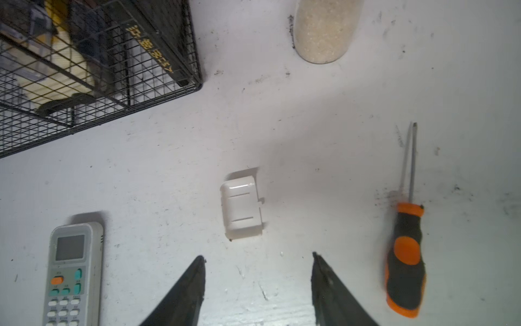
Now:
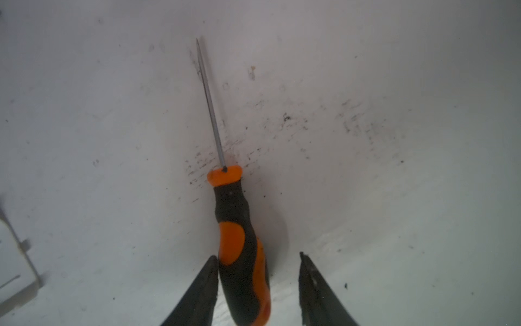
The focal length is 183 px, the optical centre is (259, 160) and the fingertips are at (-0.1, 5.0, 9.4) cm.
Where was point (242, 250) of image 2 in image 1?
[419, 261]
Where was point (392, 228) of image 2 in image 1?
out of view
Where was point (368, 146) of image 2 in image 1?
out of view
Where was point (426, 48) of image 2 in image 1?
out of view
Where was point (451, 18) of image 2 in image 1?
out of view
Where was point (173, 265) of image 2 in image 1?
[349, 252]
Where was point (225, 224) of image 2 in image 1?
[408, 239]
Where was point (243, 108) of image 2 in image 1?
[425, 170]
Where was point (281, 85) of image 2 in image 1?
[457, 166]
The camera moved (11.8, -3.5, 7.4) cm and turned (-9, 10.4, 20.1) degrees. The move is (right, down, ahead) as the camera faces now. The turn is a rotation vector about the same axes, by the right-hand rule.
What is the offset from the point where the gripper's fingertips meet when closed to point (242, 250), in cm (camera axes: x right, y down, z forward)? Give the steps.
Same point in image 1: (419, 261)
Lens distortion: small
Without the rotation = (419, 261) rotated by (9, -10.4, -20.1) degrees = (378, 172)
Disparity in x = 378 - 242 = 136 px
Pixels from centre = 378 - 259 = 119 px
Depth = (focal length * move right - pixels from centre * move ahead) / disparity = (183 * 11.8 - 119 * 7.4) / 136 = (2159.4 - 880.6) / 136 = 1278.8 / 136 = 9.4 cm
Right of the camera ≈ -0.9 cm
Down from the camera ≈ 4.4 cm
Offset = (right, down, depth) - fingertips = (-0.9, 4.4, 9.4) - (-0.1, 5.0, 9.4) = (-0.8, -0.6, 0.0) cm
Between the fingers? yes
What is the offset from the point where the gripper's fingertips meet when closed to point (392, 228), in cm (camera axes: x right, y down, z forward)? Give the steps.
Same point in image 1: out of view, so can't triangulate
Estimated depth ≈ 11.1 cm
Right of the camera ≈ 8.1 cm
Down from the camera ≈ 3.9 cm
Offset = (right, down, depth) - fingertips = (8.1, 3.9, 11.1) - (-0.1, 5.0, 9.4) = (8.2, -1.1, 1.7) cm
Between the fingers? no
